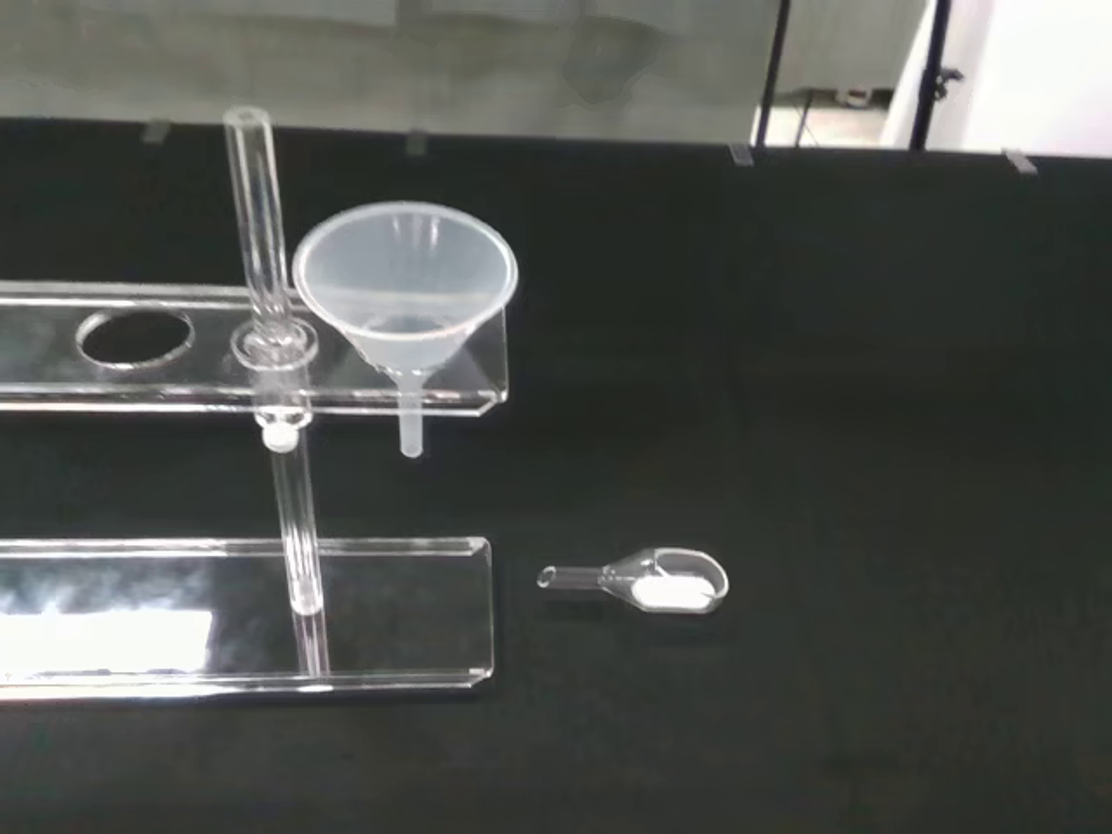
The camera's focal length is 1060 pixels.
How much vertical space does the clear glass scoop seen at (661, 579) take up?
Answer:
About 2.1 cm
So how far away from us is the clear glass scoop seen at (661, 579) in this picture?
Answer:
About 60.0 cm
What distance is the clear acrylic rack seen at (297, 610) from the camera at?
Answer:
About 56.2 cm
